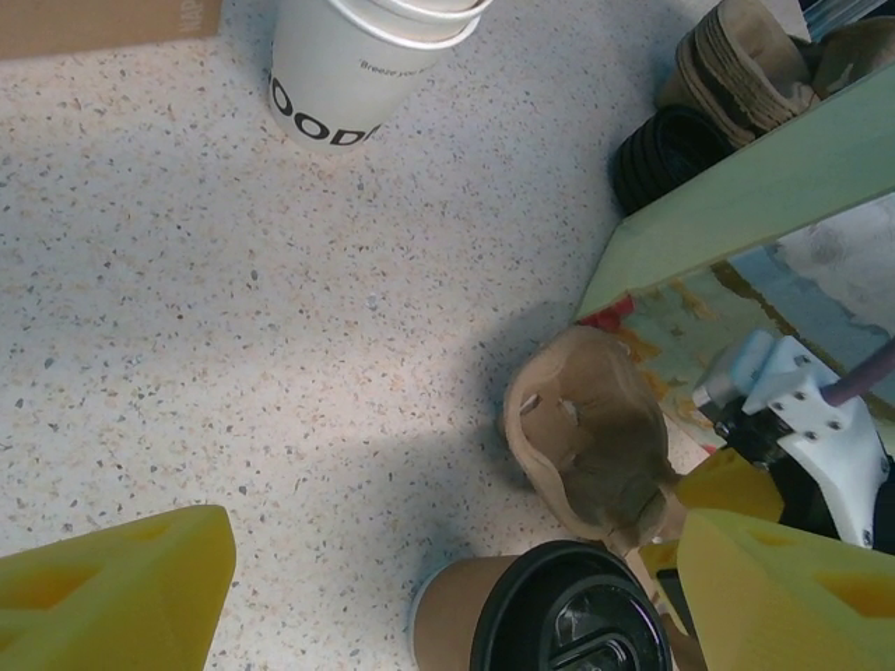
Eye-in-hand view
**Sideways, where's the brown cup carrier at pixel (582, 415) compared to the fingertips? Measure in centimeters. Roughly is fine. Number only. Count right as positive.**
+8

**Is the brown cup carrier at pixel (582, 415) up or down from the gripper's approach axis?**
down

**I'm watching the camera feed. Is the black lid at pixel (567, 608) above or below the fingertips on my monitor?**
below

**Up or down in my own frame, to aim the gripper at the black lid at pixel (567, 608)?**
down

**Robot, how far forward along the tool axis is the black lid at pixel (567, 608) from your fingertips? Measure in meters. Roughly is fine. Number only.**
0.06

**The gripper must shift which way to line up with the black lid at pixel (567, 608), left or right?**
right

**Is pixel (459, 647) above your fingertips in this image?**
no

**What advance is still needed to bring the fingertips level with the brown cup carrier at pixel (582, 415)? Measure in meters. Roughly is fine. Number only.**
0.22

